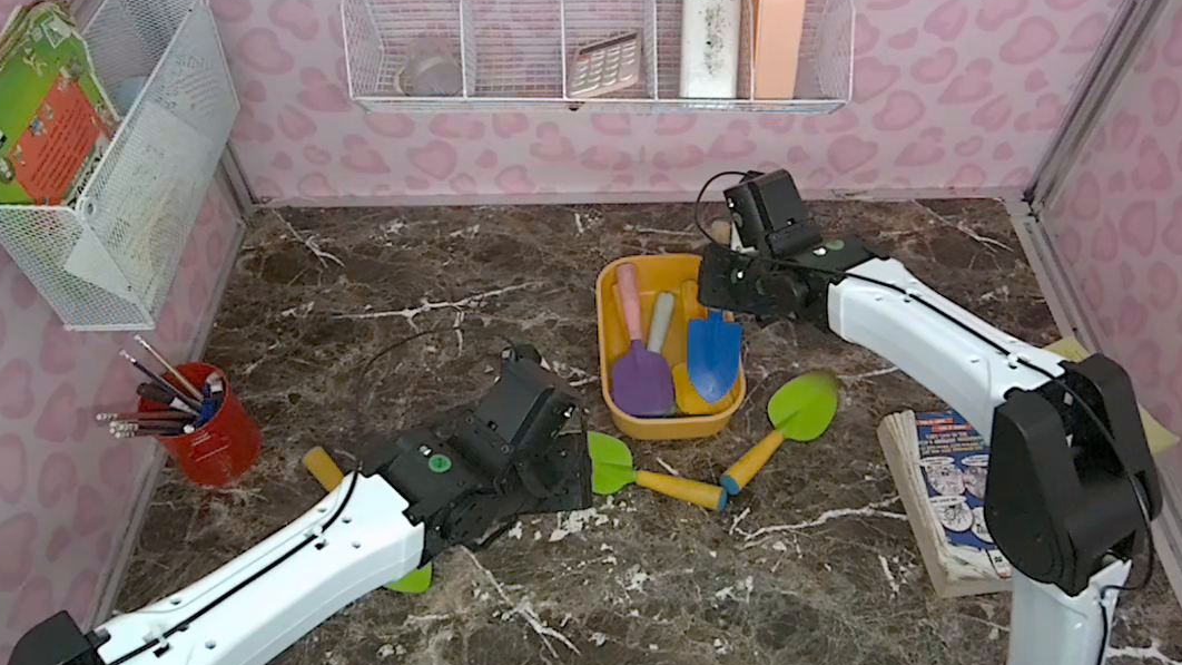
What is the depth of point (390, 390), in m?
1.034
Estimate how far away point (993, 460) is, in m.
0.535
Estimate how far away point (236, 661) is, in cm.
45.1
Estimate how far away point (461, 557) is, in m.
0.897
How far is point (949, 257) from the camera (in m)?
1.164
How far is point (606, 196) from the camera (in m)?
1.257
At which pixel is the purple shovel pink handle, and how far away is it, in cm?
(643, 383), 101.6 cm
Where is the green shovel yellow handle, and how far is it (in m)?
(801, 407), 1.013 m
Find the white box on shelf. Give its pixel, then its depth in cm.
(710, 6), 93.6 cm
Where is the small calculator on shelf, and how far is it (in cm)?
(611, 62), 96.0 cm
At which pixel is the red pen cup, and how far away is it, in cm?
(213, 436), 88.5 cm
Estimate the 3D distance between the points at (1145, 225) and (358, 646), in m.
1.052
